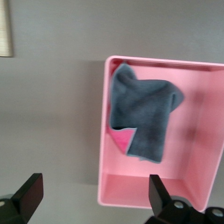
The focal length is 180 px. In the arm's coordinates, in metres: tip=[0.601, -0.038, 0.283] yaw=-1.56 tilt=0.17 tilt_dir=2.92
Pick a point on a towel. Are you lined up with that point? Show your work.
Towel: at (143, 116)
Spot straight below the gripper: (107, 115)
Error right in the image ≈ 0.084 m
Error up in the image ≈ -0.024 m
Image right, in the arm's axes = (cos(yaw), sin(yaw)) = (cos(-1.56), sin(-1.56)) = (0.011, -1.000)
Image up, in the arm's axes = (-sin(yaw), cos(yaw)) = (1.000, 0.011)
Move = error right * image right + error up * image up = 0.084 * (0.011, -1.000) + (-0.024) * (1.000, 0.011) = (-0.023, -0.084) m
Goal = tip + move = (0.601, -0.038) + (-0.023, -0.084) = (0.578, -0.122) m
Length of the move = sqrt((-0.023)^2 + (-0.084)^2) = 0.087 m
Lined up (within 0.02 m)? 0.087 >= 0.02, so no
